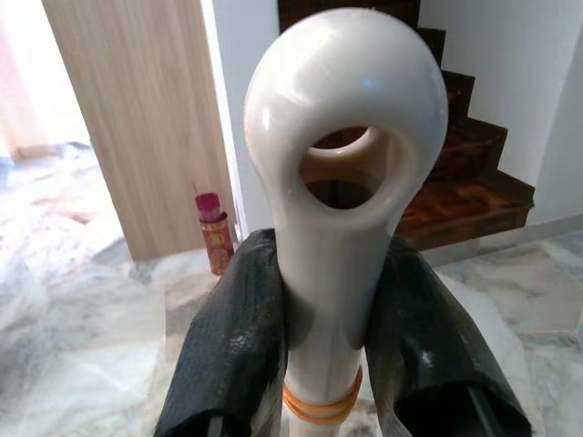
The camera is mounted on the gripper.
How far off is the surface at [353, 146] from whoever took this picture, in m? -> roughly 0.068 m
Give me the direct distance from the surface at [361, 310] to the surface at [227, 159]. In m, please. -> roughly 1.288 m
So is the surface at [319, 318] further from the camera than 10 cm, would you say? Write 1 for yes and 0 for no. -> 0
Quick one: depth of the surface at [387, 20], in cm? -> roughly 6.2 cm
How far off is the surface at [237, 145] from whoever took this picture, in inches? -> roughly 36.2 in
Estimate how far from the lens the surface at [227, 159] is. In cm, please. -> roughly 131.5 cm
